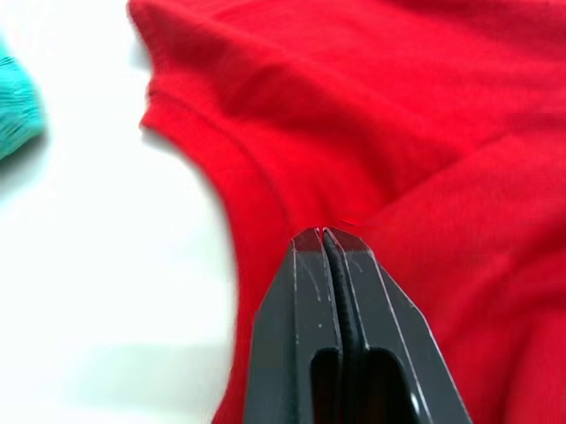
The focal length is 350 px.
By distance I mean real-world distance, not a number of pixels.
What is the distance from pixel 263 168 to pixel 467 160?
0.065 meters

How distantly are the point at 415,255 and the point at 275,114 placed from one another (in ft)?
0.240

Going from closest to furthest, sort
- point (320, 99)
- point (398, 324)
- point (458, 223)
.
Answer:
point (398, 324)
point (458, 223)
point (320, 99)

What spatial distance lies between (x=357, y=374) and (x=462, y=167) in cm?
7.5

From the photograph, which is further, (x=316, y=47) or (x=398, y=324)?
(x=316, y=47)

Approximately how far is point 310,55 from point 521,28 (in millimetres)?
88

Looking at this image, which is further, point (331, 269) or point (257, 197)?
point (257, 197)

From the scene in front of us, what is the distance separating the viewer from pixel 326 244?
0.081 meters

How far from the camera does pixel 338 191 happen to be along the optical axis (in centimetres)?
11.3

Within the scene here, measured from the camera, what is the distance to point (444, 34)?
146 millimetres

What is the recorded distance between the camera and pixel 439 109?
124 millimetres

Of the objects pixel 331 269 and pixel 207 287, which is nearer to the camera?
pixel 331 269

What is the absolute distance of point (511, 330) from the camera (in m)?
0.082

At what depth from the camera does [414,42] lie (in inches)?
5.69

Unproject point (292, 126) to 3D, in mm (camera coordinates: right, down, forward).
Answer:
(3, -31, 128)

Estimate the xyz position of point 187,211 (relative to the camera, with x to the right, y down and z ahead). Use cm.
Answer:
(-3.4, 0.0, 12.5)

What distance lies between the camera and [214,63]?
0.144m

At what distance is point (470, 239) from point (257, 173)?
0.068 meters

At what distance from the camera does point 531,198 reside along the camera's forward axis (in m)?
0.096

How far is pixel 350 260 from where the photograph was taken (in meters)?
0.072

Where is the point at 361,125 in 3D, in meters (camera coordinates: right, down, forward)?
(0.027, -0.029, 0.119)

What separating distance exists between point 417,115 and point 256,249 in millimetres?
73

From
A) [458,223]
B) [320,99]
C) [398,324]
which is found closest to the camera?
[398,324]
